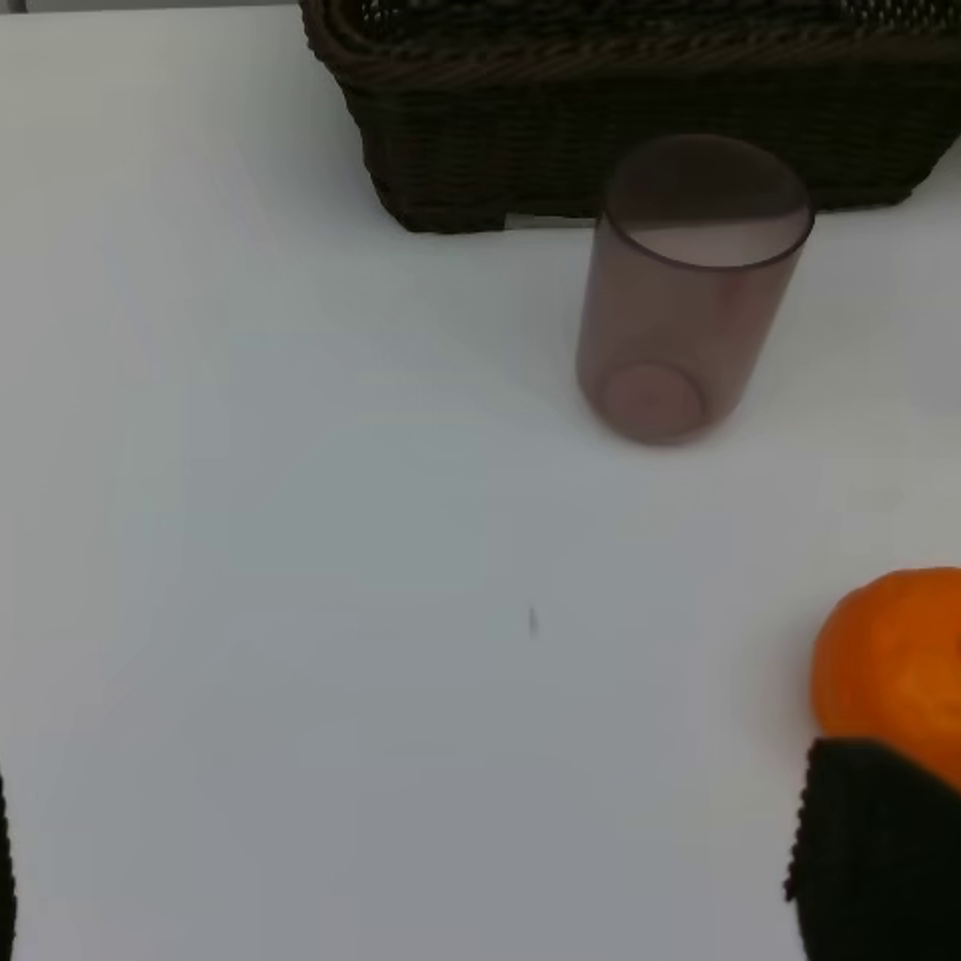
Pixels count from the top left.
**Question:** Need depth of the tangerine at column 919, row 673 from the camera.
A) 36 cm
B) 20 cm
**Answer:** A

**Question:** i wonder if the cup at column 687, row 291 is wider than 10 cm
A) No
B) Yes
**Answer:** A

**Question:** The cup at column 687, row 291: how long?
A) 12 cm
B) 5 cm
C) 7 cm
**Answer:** A

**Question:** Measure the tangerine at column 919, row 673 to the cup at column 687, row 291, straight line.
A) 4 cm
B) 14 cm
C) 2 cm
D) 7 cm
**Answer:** B

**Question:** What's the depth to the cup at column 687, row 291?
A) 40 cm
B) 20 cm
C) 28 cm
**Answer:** A

